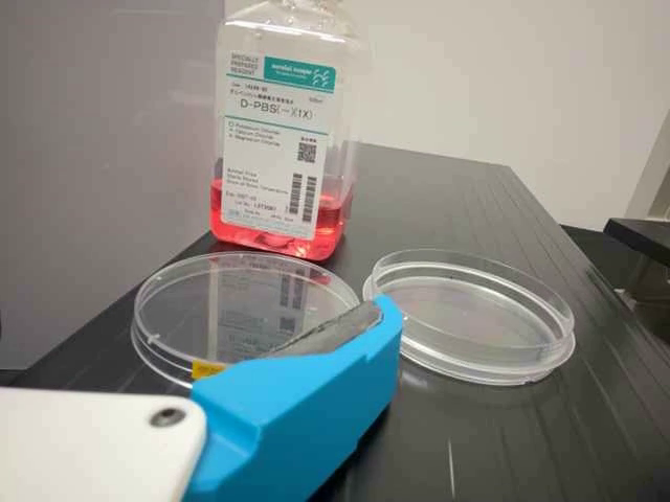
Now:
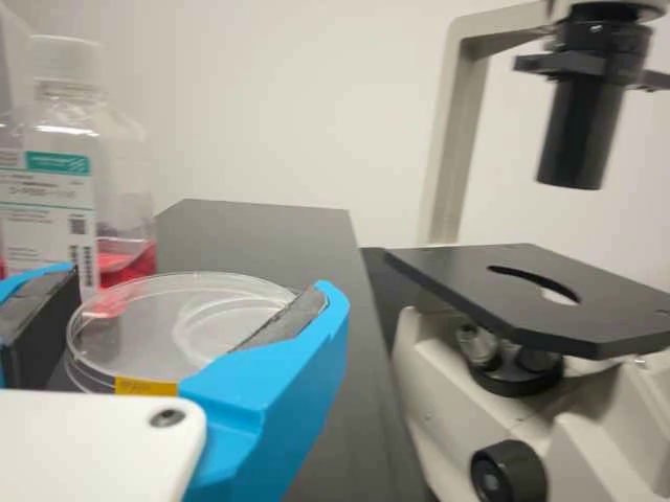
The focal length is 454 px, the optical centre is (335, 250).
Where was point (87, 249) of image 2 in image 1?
[312, 180]
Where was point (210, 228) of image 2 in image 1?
[373, 172]
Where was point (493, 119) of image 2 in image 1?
out of view
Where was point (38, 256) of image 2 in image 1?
[258, 182]
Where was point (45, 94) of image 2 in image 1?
out of view
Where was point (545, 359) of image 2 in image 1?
out of view
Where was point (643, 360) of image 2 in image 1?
out of view
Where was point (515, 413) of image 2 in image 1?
out of view
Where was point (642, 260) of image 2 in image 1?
out of view
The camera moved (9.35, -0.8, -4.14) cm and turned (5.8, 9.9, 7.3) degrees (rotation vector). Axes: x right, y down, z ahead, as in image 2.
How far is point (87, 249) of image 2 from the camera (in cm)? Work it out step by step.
Same point in image 1: (312, 180)
Lens distortion: small
Without the rotation = (312, 180) rotated by (-5.8, -9.9, -7.3) degrees = (227, 234)
Shift in x = 227 - 87 = 140 px
Pixels from centre = 227 - 335 = -108 px
Depth = (focal length × move right - pixels from centre × move ahead) / shift = (454 × 9.35 - (-108) × (-4.14)) / 140 = (4244.9 - 447.12) / 140 = 3797.78 / 140 = 27.1 cm
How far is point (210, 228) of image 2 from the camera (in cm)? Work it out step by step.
Same point in image 1: (373, 172)
Lens distortion: small
Without the rotation = (373, 172) rotated by (-5.8, -9.9, -7.3) degrees = (287, 219)
Shift in x = 287 - 210 = 77 px
Pixels from centre = 287 - 335 = -48 px
Depth = (focal length × move right - pixels from centre × move ahead) / shift = (454 × 9.35 - (-48) × (-4.14)) / 77 = (4244.9 - 198.72) / 77 = 4046.18 / 77 = 52.5 cm
